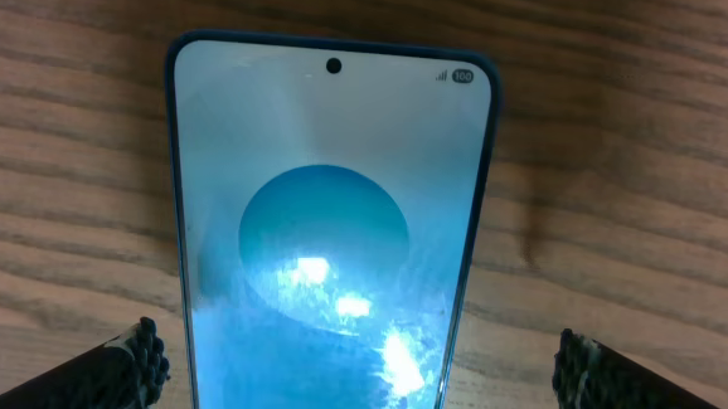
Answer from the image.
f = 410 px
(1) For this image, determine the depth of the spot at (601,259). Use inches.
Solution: Depth: 4.6 in.
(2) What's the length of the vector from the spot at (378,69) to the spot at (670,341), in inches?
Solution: It comes to 4.8 in.
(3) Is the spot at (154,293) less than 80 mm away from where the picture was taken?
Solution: No
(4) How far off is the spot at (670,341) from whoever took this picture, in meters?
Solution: It's about 0.125 m away.
